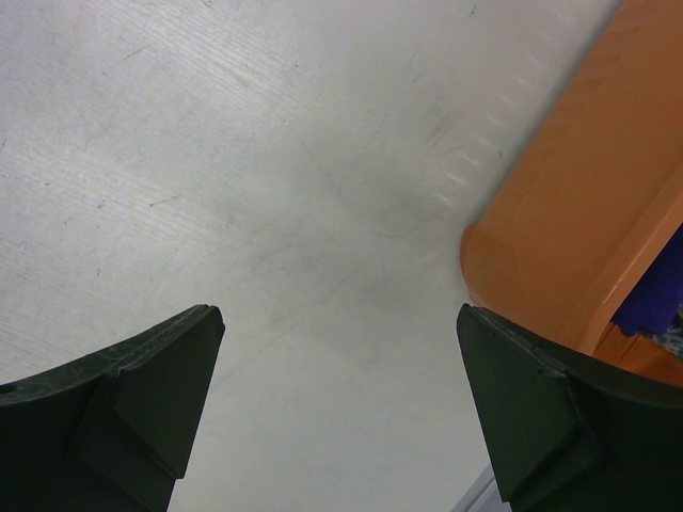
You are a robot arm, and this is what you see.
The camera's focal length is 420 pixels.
| 3D distance between the surface at (628,237) and the surface at (146,281) | 30.9 cm |
| 3D distance between the surface at (67,355) and the surface at (481,325) | 33.7 cm |
| 3D distance between the surface at (57,100) and the surface at (662,228) | 35.0 cm |
| nearer to lens (the surface at (481,325) / the surface at (662,228)) | The surface at (481,325) |
| nearer to lens (the surface at (67,355) / the surface at (57,100)) | The surface at (57,100) |
| the surface at (628,237) range from camera | 18.2 cm |
| the surface at (146,281) distance to camera | 32.2 cm |
